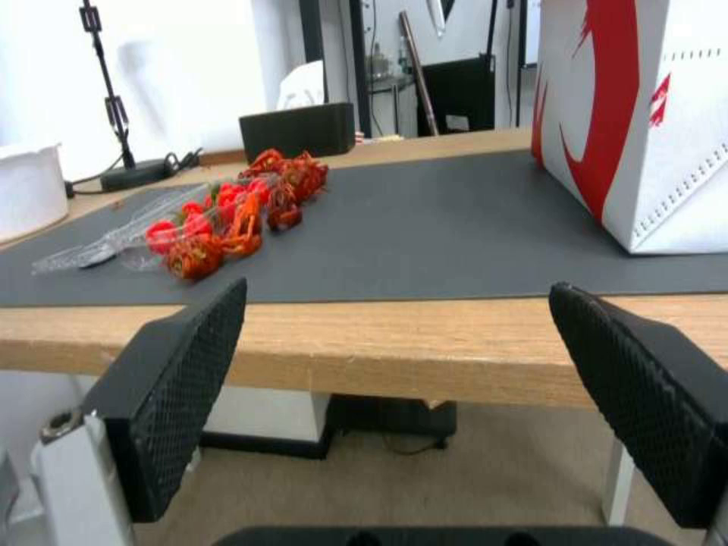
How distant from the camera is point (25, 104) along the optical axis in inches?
39.76

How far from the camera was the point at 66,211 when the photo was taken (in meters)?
0.61

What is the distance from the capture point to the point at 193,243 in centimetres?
31.0

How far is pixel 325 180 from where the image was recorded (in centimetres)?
56.1

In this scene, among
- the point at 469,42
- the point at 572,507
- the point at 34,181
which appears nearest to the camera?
the point at 34,181

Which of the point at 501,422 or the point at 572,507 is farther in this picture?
the point at 501,422

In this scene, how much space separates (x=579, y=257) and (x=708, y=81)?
0.10m

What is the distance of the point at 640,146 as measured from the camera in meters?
0.24

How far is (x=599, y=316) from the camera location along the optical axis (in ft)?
0.31

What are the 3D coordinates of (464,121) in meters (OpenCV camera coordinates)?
(0.715, -0.830, 2.644)

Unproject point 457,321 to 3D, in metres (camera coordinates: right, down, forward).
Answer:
(0.057, 0.021, 0.225)

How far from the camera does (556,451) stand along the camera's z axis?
1109 millimetres

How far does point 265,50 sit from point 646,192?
2.743 ft

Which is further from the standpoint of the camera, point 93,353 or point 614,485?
point 614,485

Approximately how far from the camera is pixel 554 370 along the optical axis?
18.5 centimetres

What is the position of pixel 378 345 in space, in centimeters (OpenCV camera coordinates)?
(0.7, 3.1, 21.6)

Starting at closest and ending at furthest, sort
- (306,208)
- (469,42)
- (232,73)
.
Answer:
(306,208)
(232,73)
(469,42)

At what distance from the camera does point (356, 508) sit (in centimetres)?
104.4

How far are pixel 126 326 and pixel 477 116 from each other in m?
2.66

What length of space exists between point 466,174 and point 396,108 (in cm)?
147.0

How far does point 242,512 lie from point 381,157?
884mm

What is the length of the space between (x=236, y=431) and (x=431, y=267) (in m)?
1.18

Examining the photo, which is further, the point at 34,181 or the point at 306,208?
the point at 34,181
